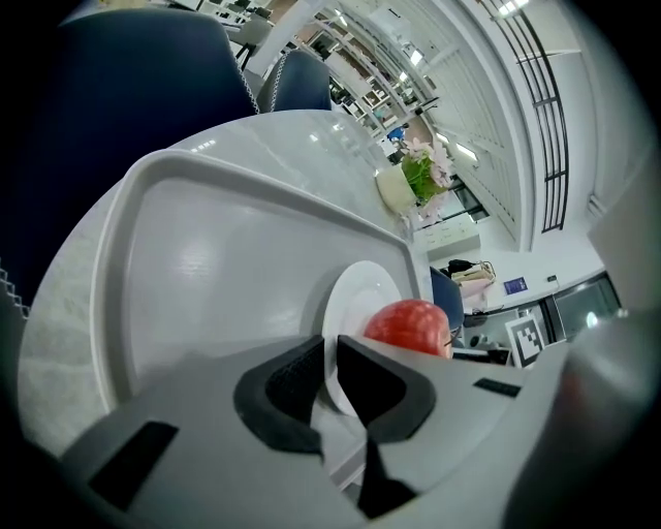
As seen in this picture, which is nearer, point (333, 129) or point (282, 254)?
point (282, 254)

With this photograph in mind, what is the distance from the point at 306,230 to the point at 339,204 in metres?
0.10

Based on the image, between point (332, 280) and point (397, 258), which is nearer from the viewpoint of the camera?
point (332, 280)

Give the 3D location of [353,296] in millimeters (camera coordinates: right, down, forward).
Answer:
(22, 31, 138)

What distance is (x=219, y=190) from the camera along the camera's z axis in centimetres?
9.1

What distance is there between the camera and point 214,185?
0.09 m

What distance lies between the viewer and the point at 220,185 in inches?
3.53

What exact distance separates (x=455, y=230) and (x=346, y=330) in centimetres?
444.8

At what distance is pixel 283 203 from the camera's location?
12.2 centimetres

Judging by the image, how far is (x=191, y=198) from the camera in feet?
0.25

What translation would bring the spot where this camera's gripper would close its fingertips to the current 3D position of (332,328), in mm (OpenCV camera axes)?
(-6, -3, 2)

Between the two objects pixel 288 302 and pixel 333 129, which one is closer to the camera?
pixel 288 302

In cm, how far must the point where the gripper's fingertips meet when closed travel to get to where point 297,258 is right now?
6.6

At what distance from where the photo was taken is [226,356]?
6.9cm

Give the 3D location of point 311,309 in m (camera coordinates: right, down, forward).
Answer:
(-0.014, 0.038, 0.119)

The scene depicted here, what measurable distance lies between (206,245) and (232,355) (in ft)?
0.22

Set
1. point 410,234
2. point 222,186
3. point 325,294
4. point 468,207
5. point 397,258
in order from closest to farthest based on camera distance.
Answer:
point 222,186, point 325,294, point 397,258, point 410,234, point 468,207

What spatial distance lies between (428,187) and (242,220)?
1.291ft

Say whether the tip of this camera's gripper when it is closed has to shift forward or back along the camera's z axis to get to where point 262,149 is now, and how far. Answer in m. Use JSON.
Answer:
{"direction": "forward", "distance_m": 0.034}

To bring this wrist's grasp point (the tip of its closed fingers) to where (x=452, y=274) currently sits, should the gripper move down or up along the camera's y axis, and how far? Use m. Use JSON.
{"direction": "down", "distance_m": 0.205}

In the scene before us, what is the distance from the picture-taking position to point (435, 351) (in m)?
0.10

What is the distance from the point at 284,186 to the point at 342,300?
0.342ft

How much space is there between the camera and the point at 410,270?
29.5cm

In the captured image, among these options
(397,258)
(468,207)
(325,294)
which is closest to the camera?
(325,294)

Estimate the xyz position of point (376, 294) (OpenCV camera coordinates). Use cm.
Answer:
(4.9, 3.5, 15.5)

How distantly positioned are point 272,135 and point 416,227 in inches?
25.40

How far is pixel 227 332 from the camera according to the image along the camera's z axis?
7.5 centimetres
